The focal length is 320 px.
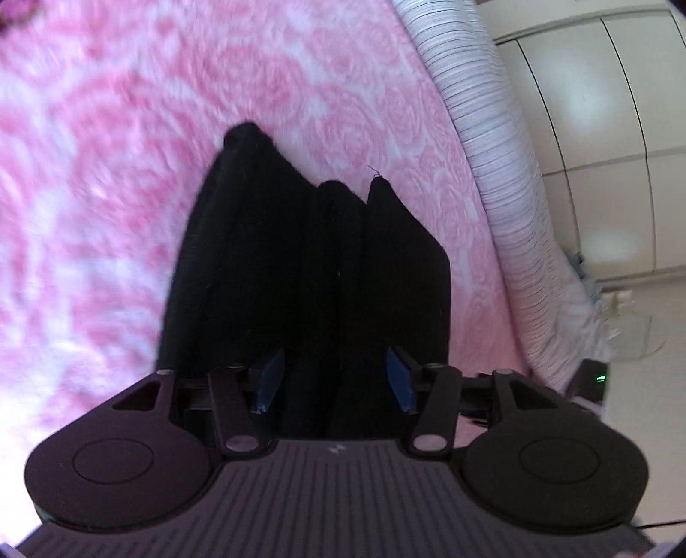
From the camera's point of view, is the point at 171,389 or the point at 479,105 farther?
the point at 479,105

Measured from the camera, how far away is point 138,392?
7.7cm

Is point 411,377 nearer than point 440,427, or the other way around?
point 440,427

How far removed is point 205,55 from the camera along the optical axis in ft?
0.563

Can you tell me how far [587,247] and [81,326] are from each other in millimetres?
2372

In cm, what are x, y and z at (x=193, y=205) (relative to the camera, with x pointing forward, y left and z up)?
(16.0, 7.8, 3.8)

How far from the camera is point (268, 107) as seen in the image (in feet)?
0.712

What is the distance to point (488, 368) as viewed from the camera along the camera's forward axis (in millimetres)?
531

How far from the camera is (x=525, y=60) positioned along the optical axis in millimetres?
1298

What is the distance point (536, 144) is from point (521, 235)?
146.6 centimetres

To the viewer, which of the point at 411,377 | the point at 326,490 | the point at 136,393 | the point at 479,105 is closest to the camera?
the point at 326,490

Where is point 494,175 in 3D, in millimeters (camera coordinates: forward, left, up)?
(539, -302, 190)

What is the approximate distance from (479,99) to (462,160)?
0.126 metres

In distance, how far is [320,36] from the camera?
282 mm

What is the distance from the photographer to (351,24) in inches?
13.29

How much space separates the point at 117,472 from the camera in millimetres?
43

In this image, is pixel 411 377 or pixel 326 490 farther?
pixel 411 377

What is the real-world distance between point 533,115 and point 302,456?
207.6cm

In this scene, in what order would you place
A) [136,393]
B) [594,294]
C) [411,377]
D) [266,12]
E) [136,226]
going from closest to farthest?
[136,393] < [411,377] < [136,226] < [266,12] < [594,294]

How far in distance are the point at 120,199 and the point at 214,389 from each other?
0.352 ft

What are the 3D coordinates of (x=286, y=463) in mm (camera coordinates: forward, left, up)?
(54, 10, -37)

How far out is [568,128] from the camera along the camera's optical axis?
4.507 ft

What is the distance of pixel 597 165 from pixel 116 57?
85.67 inches
